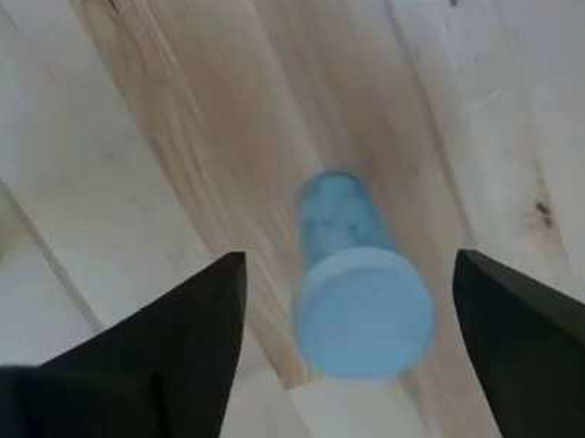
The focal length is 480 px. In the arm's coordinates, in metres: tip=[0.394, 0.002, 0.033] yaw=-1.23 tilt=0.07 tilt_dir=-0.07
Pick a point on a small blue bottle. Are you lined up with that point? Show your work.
Small blue bottle: pixel (349, 272)
Going straight down, the gripper lands at: (354, 272)
Gap right in the picture ≈ -0.004 m
Gap up in the picture ≈ 0.012 m
Picture right, in the arm's axes = (cos(yaw), sin(yaw)) = (cos(-1.23), sin(-1.23)) = (0.334, -0.942)
Picture up, in the arm's axes = (-sin(yaw), cos(yaw)) = (0.942, 0.334)
Move = gap right × picture right + gap up × picture up = -0.004 × (0.334, -0.942) + 0.012 × (0.942, 0.334) = (0.010, 0.008) m
New position = tip + move = (0.394, 0.002) + (0.010, 0.008) = (0.404, 0.010) m
Distance to move = √(0.010² + 0.008²) = 0.013 m
Lined up (within 0.02 m)? 0.013 < 0.02, so yes
